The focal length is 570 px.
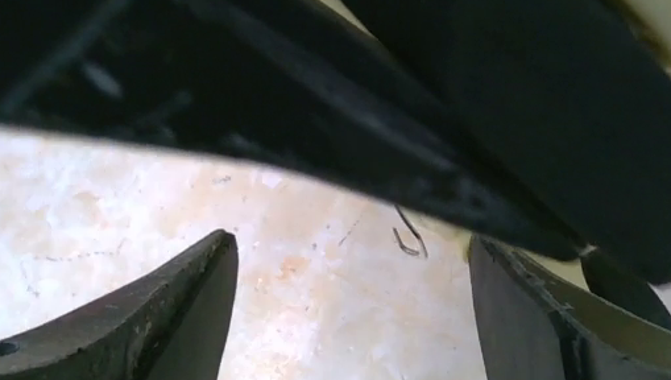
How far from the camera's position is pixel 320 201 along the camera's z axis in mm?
295

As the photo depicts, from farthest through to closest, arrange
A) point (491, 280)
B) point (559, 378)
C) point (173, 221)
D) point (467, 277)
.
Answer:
point (173, 221), point (467, 277), point (491, 280), point (559, 378)

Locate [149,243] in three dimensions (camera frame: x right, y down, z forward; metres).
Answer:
(-0.103, 0.029, 0.324)

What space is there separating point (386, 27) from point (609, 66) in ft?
0.060

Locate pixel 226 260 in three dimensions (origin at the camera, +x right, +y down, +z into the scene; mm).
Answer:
(-25, 16, 137)

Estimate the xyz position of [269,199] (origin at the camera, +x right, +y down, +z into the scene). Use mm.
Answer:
(-35, 5, 307)

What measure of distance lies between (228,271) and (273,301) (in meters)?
0.144

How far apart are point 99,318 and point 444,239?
0.192 metres

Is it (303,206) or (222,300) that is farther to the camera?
(303,206)

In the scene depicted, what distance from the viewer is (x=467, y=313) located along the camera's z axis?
0.795 feet

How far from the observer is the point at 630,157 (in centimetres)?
4.4

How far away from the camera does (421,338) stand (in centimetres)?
24.5

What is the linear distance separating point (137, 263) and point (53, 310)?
0.185 ft

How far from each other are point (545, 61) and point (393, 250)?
0.228m

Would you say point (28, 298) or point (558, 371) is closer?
point (558, 371)

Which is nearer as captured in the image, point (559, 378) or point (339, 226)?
point (559, 378)

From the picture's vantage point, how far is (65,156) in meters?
0.386

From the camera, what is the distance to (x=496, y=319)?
12.2cm

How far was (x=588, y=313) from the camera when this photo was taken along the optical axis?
89 mm

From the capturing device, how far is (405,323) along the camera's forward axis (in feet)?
0.822

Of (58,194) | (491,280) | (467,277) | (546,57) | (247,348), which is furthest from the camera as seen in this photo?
(58,194)

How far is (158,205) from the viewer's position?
334mm

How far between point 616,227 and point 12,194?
41.5 cm
